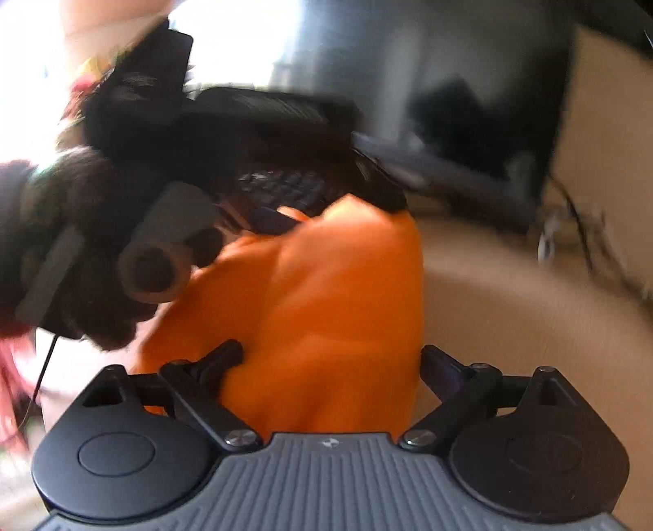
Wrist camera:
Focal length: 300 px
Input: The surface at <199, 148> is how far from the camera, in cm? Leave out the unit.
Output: 9.9
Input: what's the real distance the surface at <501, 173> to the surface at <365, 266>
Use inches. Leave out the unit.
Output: 6.4
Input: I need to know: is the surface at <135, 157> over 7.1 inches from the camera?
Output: no
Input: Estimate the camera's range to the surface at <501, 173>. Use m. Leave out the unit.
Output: 0.207
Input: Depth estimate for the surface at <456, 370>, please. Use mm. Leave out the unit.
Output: 94
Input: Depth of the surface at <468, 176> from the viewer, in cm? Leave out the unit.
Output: 22.9
